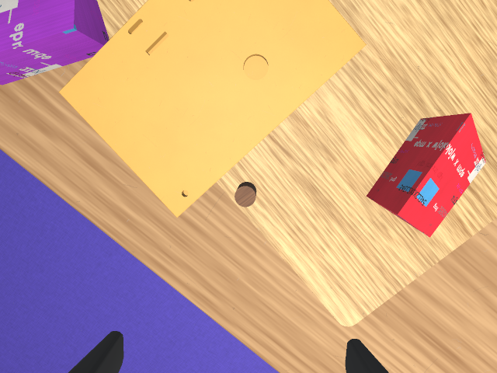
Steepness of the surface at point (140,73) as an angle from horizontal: 0 degrees
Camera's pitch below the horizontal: 82 degrees
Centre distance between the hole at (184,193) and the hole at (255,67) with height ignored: 118 mm
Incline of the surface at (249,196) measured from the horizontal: 0 degrees
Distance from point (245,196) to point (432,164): 151 mm
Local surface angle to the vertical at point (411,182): 0 degrees
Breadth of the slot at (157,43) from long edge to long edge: 5 mm
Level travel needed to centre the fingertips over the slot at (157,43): 158 mm
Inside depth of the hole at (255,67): 6 mm
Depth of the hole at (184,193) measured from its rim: 8 mm
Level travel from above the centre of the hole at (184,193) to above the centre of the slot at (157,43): 123 mm
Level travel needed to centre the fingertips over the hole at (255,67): 119 mm
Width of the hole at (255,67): 20 mm
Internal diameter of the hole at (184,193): 6 mm
